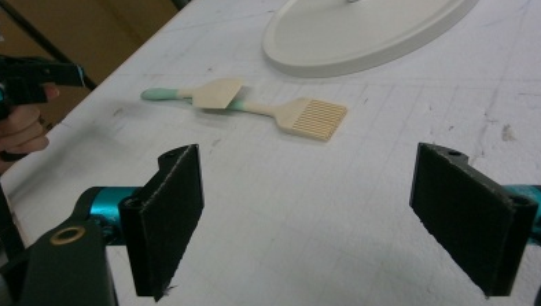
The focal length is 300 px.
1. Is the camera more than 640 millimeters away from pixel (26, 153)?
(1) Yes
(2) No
(2) No
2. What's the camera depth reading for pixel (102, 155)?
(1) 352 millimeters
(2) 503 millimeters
(1) 352 millimeters
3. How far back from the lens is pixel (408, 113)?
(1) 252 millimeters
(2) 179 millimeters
(2) 179 millimeters
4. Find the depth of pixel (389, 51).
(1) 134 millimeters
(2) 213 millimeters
(2) 213 millimeters
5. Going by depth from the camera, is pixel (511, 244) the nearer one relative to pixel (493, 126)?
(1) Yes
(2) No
(1) Yes
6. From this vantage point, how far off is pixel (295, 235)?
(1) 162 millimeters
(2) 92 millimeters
(1) 162 millimeters
